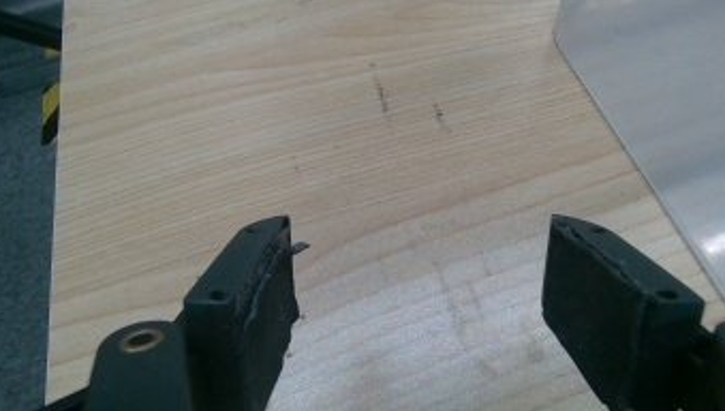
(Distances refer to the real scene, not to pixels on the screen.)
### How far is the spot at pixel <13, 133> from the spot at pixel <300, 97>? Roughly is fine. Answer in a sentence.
The real-world distance between the spot at pixel <13, 133> and the spot at pixel <300, 97> is approximately 116cm.

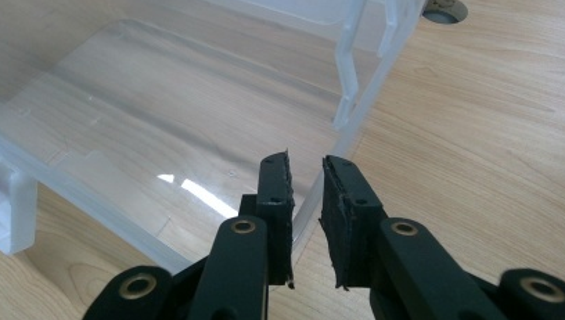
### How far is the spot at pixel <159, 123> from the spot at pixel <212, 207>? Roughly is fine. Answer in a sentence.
The real-world distance between the spot at pixel <159, 123> and the spot at pixel <212, 207> is approximately 9cm.

